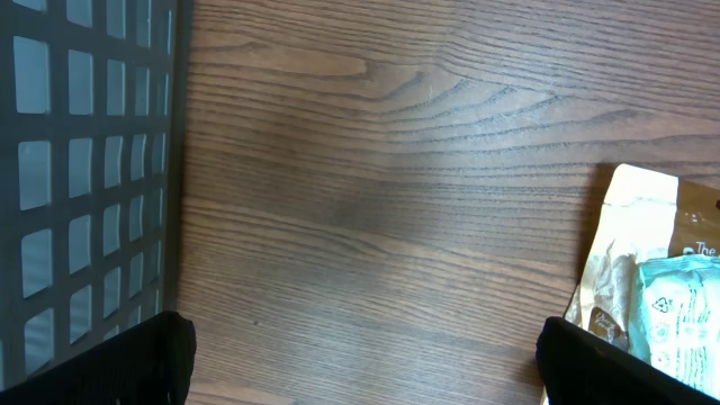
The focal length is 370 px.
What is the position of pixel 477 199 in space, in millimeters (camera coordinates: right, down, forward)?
(86, -3, 270)

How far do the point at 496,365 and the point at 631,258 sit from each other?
0.429 feet

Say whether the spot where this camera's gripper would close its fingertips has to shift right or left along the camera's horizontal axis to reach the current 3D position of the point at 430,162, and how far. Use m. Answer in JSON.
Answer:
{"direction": "right", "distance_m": 0.051}

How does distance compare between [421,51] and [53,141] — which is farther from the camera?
[421,51]

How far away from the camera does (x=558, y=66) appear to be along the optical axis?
247 millimetres

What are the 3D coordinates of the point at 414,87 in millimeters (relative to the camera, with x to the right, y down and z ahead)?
(38, -83, 258)

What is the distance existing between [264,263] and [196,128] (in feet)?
0.385

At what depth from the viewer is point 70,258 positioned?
0.164 meters

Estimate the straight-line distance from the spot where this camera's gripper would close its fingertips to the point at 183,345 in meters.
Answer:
0.047

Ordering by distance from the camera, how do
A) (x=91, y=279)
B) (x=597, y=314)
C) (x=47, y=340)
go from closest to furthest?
(x=47, y=340) < (x=91, y=279) < (x=597, y=314)

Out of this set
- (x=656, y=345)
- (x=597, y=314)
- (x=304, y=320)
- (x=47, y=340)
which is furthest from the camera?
(x=304, y=320)

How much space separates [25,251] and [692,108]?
378 millimetres

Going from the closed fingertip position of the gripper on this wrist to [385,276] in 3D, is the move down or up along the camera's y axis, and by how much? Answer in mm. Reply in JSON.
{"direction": "down", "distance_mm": 23}

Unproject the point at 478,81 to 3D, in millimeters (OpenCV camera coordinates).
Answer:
(81, -85, 253)

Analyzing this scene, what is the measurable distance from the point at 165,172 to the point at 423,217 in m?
0.184

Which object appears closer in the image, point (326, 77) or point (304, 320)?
point (326, 77)

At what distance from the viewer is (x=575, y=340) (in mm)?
80

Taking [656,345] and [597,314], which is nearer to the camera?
[656,345]

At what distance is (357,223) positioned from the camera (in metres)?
0.282

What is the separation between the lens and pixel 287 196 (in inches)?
11.11

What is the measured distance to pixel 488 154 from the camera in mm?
263

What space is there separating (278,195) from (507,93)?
183mm

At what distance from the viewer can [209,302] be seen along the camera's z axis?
307 millimetres

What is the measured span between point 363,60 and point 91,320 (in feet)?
0.738

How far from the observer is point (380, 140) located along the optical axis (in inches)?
10.53

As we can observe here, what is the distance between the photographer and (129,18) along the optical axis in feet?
0.597

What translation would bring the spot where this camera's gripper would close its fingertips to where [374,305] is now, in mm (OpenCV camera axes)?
(11, 48, 199)
